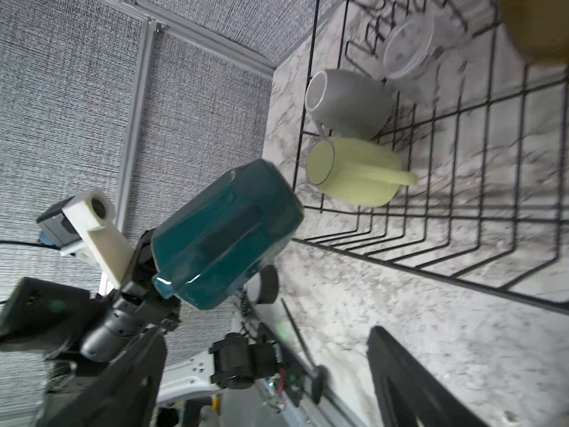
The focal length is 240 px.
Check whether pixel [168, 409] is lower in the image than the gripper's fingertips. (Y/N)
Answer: Y
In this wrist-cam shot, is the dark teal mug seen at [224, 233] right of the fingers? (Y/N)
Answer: N
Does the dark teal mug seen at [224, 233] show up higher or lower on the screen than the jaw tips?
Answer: higher
